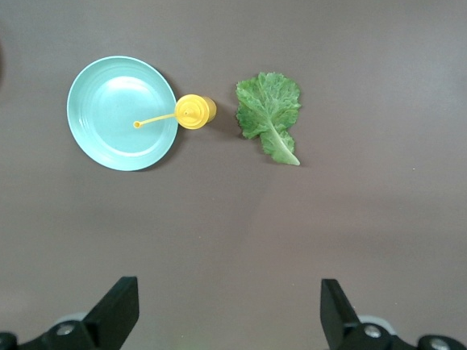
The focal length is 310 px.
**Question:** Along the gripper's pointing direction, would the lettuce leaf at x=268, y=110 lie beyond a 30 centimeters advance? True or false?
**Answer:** True

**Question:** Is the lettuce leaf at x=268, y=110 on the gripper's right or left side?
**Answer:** Right

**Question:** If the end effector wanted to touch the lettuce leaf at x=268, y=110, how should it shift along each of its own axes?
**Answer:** Right 4.1 centimeters, then up 12.1 centimeters, then forward 39.5 centimeters

